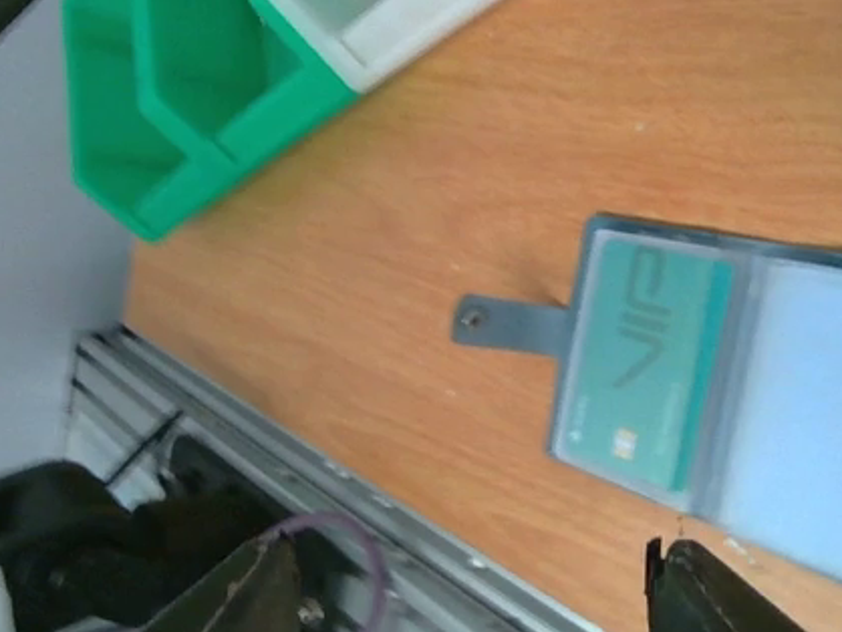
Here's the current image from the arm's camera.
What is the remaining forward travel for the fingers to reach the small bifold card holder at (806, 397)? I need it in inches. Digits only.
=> 5.8
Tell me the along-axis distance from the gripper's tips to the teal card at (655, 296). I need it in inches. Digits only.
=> 7.6
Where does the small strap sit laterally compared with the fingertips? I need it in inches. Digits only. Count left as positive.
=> -0.4
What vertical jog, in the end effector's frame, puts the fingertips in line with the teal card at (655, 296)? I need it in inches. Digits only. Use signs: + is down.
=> 2.1
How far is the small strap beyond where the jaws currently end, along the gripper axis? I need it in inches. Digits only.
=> 8.6
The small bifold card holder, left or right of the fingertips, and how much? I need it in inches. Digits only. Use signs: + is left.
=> -4.3
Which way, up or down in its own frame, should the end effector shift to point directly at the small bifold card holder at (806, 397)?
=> down
